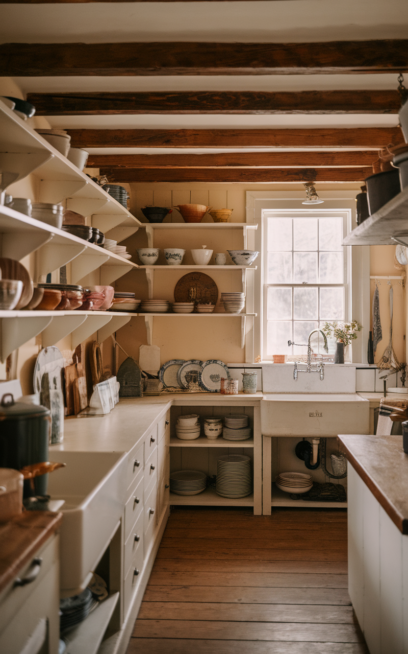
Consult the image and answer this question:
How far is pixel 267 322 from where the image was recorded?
4539mm

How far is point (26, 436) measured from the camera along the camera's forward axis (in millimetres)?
1612

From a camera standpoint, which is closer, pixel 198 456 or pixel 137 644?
pixel 137 644

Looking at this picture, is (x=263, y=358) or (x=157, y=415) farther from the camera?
(x=263, y=358)

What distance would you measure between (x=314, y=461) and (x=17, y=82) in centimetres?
347

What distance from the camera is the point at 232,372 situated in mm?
4395

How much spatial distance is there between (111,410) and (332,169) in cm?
256

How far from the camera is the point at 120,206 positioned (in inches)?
133

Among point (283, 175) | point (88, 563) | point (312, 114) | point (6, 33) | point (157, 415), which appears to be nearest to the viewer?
point (88, 563)

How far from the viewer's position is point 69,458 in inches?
86.1

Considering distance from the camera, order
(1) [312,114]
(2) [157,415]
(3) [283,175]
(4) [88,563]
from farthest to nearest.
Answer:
1. (3) [283,175]
2. (2) [157,415]
3. (1) [312,114]
4. (4) [88,563]

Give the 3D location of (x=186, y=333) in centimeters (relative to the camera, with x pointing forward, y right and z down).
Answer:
(447, -16, 6)

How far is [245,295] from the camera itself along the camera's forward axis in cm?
427

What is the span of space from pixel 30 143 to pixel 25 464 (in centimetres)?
125

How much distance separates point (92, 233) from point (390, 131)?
2004 millimetres

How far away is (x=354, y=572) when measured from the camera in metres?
2.48

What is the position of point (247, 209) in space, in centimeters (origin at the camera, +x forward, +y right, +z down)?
(442, 39, -106)

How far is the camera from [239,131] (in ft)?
10.4

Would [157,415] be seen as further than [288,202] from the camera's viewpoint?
No

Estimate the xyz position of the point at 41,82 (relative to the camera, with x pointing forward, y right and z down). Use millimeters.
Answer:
(2525, -839, -1257)

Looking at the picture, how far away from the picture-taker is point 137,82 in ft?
8.31

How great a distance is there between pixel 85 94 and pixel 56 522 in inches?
87.0

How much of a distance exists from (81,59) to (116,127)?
103 centimetres
